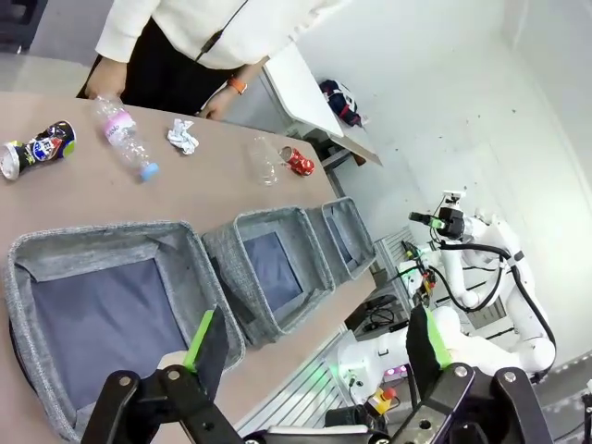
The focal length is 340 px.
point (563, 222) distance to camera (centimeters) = 287.8
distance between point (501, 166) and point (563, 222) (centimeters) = 96.9
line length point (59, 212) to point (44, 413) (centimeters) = 26.3
